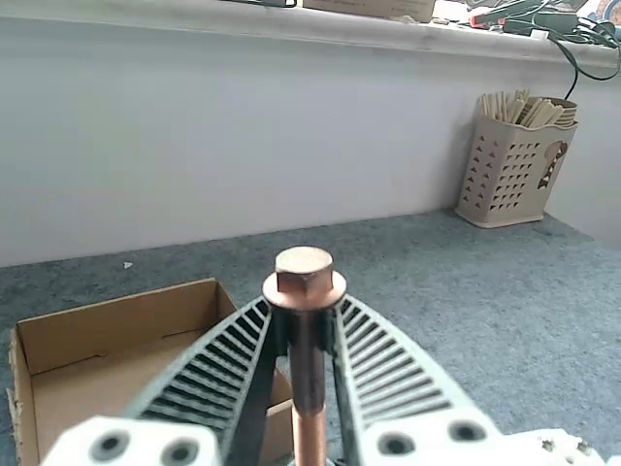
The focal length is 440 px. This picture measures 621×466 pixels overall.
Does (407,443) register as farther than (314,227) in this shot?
No

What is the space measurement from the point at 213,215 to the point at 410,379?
465 millimetres

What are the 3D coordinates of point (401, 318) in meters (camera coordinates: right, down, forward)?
(0.093, 0.088, 0.449)

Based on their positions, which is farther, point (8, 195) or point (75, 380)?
point (8, 195)

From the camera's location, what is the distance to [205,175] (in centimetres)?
50.2

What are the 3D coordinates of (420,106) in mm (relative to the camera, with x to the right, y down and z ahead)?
(146, -167, 583)

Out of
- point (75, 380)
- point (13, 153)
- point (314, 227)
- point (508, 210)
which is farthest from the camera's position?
point (508, 210)

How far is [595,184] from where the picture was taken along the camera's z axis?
0.80 metres

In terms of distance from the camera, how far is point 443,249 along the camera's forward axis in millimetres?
593

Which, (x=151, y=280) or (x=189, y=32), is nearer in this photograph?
(x=189, y=32)

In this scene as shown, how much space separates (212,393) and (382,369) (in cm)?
3.6

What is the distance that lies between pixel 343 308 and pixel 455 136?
1.925 ft

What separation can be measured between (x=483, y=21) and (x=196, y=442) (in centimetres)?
64.2

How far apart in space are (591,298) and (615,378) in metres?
0.14

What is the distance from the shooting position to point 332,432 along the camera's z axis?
1.039ft

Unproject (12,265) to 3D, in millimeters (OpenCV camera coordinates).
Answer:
(-308, 34, 453)

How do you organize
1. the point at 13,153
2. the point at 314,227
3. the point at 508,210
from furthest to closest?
the point at 508,210, the point at 314,227, the point at 13,153

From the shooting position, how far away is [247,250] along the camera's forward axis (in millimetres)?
532

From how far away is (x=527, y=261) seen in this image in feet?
1.92

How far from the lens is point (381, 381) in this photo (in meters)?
0.09

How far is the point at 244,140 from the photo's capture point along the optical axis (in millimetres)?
500

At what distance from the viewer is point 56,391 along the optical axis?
12.77 inches

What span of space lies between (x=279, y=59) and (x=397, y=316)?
0.30 m
